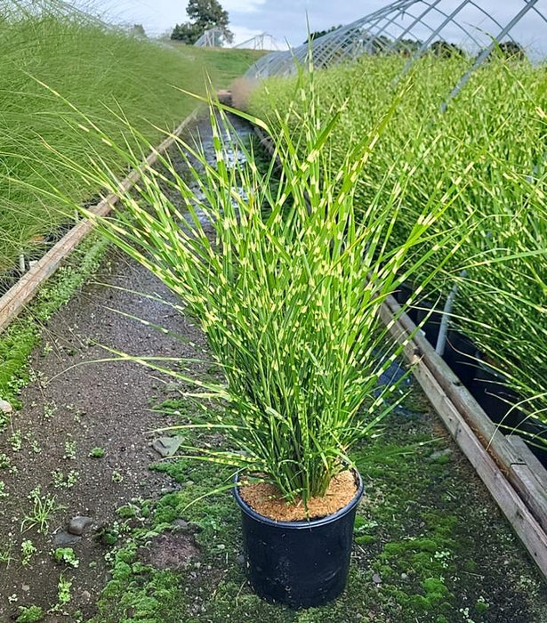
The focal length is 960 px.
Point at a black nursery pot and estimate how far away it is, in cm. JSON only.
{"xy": [298, 554], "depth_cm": 211.0}
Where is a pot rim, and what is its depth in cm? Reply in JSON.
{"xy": [301, 521], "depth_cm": 208.1}
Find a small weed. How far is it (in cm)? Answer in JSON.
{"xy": [40, 511], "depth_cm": 249.2}
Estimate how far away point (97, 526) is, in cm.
245.3
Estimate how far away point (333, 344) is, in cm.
195.0
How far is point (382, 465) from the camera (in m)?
2.697
